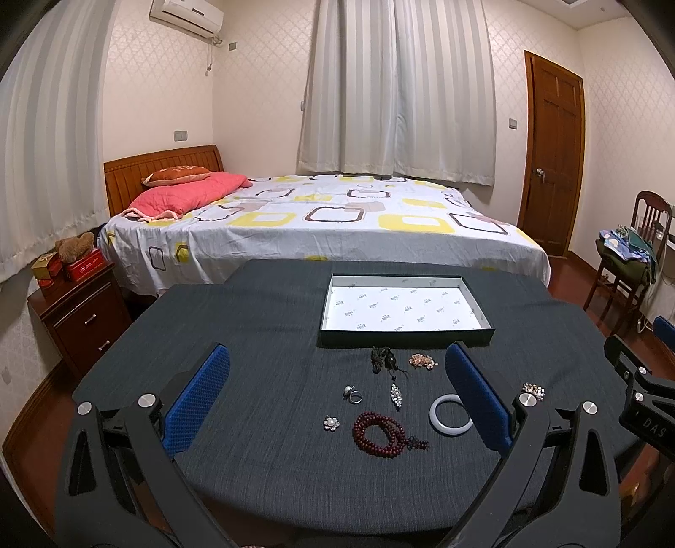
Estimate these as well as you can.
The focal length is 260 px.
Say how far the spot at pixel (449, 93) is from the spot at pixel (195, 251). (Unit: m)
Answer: Looks like 2.059 m.
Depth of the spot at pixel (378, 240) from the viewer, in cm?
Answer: Roughly 79.4 cm from the viewpoint.
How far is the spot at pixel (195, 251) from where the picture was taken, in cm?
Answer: About 88.9 cm from the camera.
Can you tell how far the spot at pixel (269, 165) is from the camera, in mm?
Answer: It's 2130 mm away.
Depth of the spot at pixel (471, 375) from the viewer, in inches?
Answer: Approximately 3.4 in.
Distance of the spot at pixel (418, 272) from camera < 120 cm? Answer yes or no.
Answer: Yes
